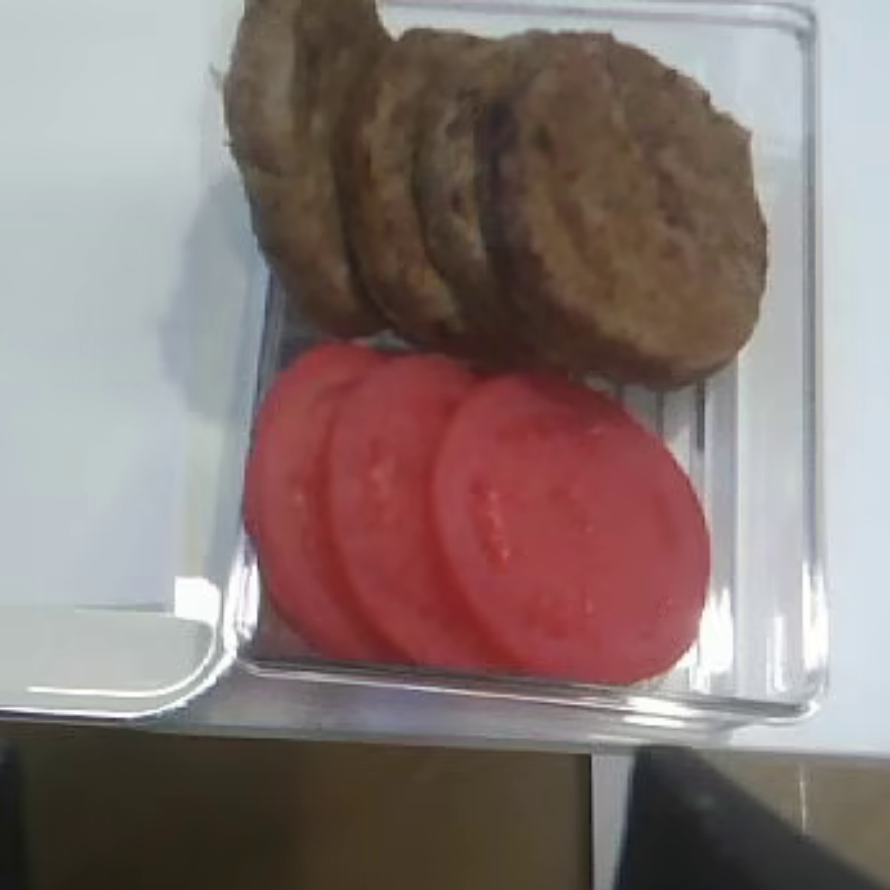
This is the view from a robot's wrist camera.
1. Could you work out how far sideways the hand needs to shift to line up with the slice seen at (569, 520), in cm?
right: 6.1 centimetres
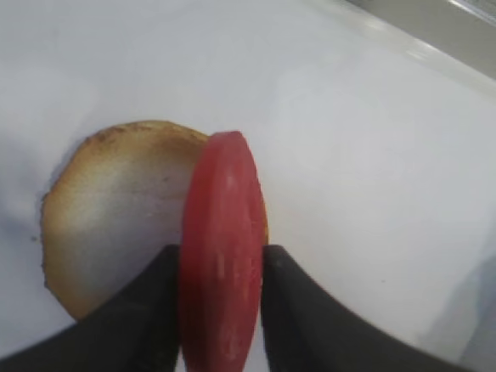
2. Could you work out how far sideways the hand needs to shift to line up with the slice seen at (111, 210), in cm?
left: 4.5 centimetres
